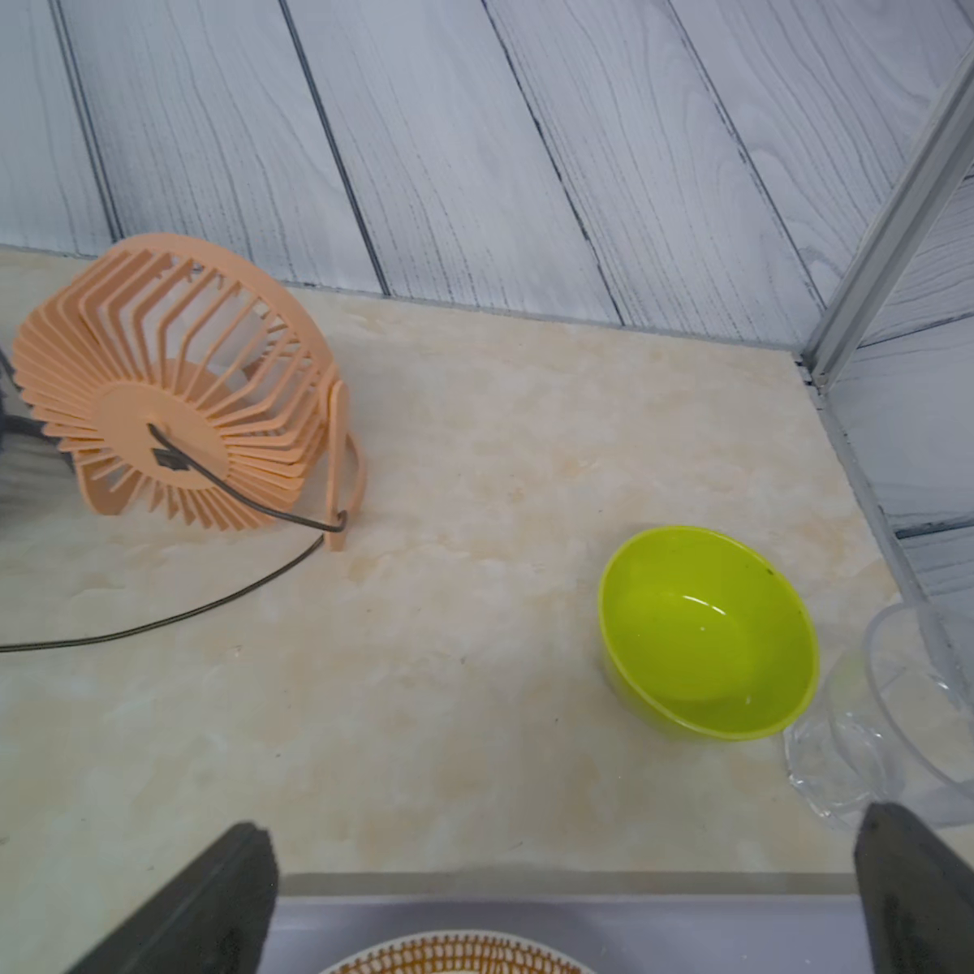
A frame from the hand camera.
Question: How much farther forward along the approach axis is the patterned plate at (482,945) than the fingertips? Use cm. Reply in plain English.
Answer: In the pointing direction, the distance still to close between the jaws and the patterned plate at (482,945) is 5.6 centimeters.

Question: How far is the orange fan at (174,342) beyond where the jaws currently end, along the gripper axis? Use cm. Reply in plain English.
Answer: In the gripper's forward direction, the gap from the tips to the orange fan at (174,342) measures 21.4 centimeters.

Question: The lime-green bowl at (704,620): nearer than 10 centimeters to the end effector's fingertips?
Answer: No.

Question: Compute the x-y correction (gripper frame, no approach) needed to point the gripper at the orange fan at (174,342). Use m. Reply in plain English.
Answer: To line the gripper up with the orange fan at (174,342) in its own frame, it should move 0.183 meters left and 0.040 meters up.

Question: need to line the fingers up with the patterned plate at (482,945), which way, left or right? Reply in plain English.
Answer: In this image, the patterned plate at (482,945) sits on the gripper's left.

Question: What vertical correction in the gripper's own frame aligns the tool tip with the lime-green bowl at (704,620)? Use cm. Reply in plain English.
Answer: The up/down offset of the lime-green bowl at (704,620) from the tool axis, in the gripper's frame, is 10.2 centimeters down.

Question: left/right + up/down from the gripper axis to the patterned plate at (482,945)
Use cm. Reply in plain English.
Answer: To center the patterned plate at (482,945) on the tool axis, the gripper moves 2.4 centimeters left and 13.8 centimeters down.

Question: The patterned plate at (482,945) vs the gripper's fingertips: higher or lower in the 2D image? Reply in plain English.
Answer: The patterned plate at (482,945) is lower in the 2D image.

